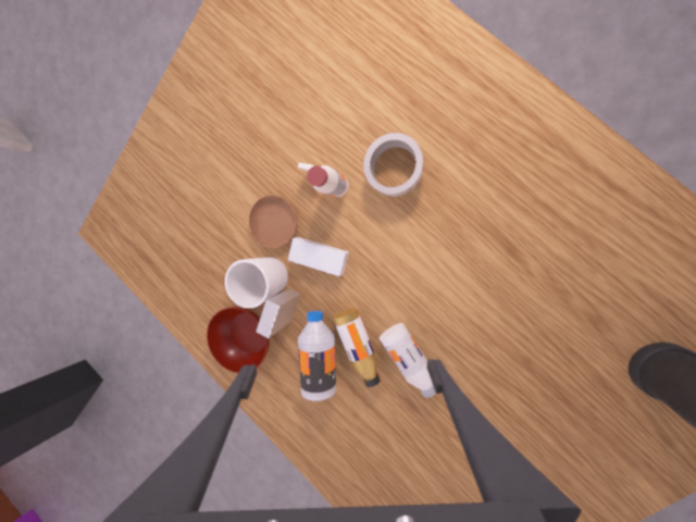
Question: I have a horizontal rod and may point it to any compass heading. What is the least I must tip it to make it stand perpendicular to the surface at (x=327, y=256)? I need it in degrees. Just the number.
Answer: 89

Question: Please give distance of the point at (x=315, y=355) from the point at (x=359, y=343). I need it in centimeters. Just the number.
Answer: 8.3

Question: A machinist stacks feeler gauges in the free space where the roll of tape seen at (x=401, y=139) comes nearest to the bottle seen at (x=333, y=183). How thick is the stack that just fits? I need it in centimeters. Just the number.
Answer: 4.1

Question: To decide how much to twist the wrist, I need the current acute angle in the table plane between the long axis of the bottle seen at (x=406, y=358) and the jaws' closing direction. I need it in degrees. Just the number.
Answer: 58

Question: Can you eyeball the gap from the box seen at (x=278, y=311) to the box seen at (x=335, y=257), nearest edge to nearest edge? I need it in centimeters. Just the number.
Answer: 6.4

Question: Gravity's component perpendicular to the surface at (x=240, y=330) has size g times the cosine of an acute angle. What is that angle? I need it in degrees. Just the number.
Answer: 0

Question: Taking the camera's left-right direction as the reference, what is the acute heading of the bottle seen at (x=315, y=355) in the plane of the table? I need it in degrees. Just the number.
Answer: 88

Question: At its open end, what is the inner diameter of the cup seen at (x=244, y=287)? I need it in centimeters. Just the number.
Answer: 8.1

